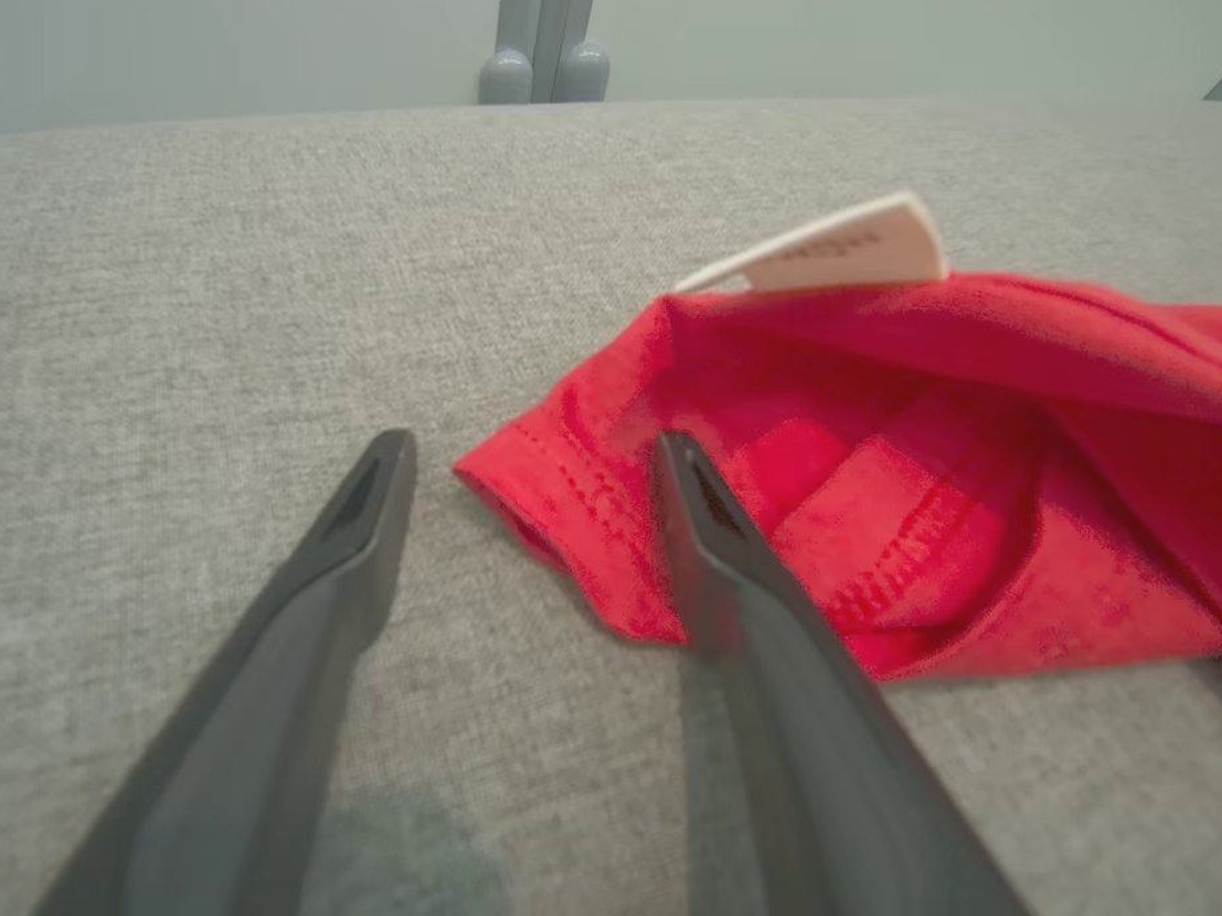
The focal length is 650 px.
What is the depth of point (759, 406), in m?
0.10
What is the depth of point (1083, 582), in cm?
7.9
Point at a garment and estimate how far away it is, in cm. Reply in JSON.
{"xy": [1043, 461], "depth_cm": 8.9}
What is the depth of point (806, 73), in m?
0.56
